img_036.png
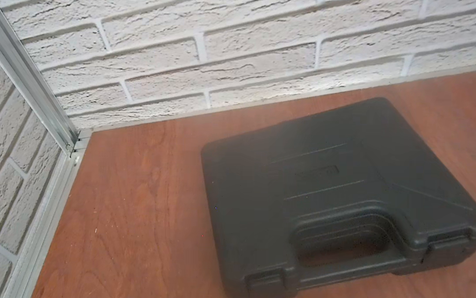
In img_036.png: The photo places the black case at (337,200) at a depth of 30.2 cm.
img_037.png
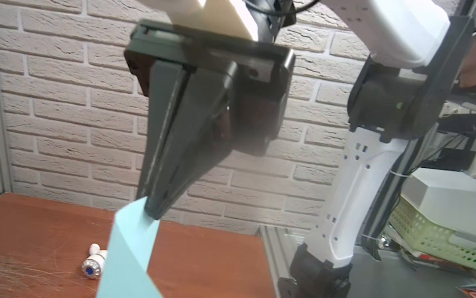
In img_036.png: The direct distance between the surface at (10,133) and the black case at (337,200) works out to 48.4 cm.
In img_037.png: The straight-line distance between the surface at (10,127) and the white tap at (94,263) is 44.6 cm.
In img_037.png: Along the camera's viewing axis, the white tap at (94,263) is 50.3 cm out.
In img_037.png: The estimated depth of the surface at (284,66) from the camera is 18.3 cm.
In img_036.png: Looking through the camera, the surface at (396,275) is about 31.0 cm away.
